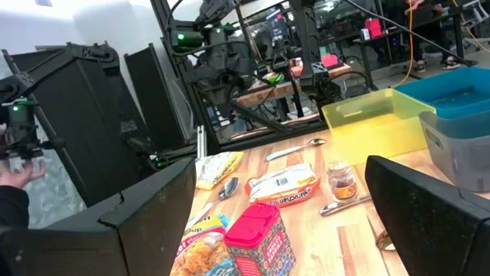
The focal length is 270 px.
To close up the packing gap between the gripper and the spice jar, which direction should the spice jar be pushed, as seen from the camera, right or left?
Options: right | left
left
If a vertical line through the gripper splits the frame and I delete the piece lacking the spice jar, is it the left or right piece that gets deleted?
Options: right | left
left
